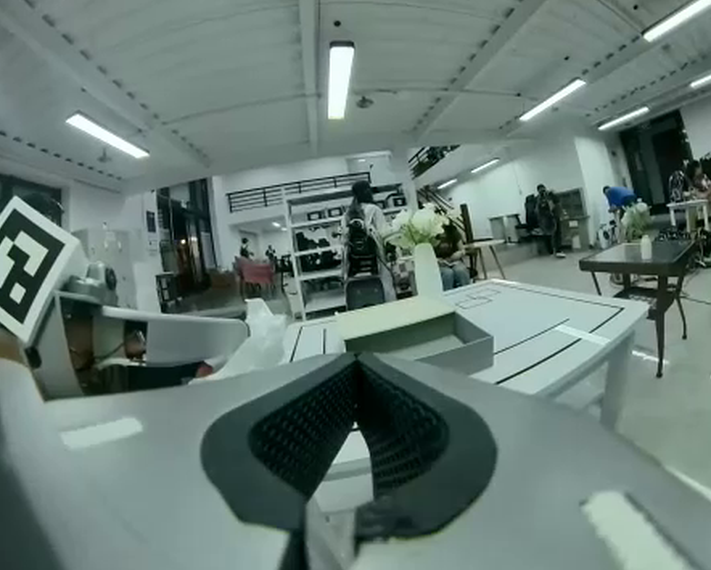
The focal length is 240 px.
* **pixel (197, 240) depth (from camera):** 443 centimeters
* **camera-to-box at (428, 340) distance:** 49 centimeters
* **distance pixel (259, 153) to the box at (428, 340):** 402 centimeters
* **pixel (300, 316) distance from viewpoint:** 365 centimeters
